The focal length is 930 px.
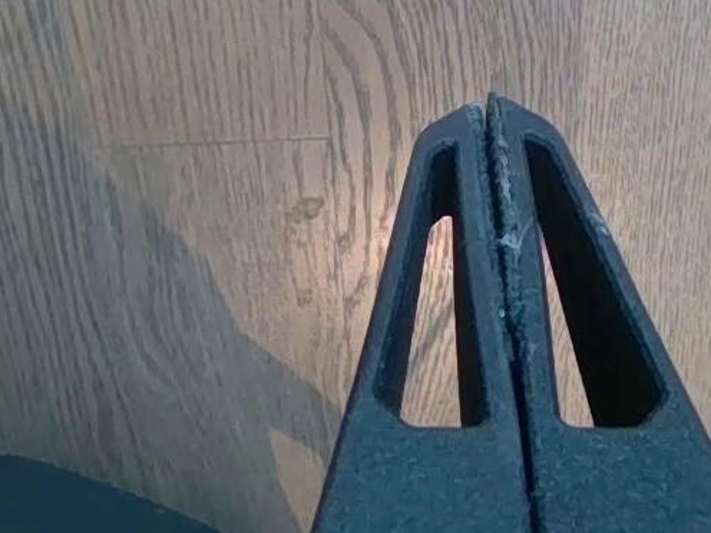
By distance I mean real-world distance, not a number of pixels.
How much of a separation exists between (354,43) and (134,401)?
0.840ft

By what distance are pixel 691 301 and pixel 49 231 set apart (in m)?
0.351

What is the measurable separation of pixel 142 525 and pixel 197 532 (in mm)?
39

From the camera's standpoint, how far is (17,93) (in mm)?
470

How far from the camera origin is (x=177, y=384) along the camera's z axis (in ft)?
1.810

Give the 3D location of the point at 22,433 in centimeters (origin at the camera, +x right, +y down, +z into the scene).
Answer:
(-19.9, 9.9, 57.7)

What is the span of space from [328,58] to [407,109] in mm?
47

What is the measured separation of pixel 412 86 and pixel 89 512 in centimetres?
29.4

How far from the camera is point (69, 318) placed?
1.755 feet

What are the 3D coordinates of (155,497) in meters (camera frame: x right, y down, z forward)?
(-0.123, 0.142, 0.596)

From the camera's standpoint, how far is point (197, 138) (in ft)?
1.559

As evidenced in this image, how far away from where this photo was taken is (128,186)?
492mm

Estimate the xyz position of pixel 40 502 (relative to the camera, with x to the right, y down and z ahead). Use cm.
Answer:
(-16.8, 12.5, 51.8)

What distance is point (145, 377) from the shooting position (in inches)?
21.69

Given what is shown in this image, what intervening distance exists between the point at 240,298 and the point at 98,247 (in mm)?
82

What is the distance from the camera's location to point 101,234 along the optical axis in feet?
1.662

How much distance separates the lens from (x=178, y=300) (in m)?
0.524

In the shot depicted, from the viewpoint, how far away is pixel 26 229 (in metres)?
0.509
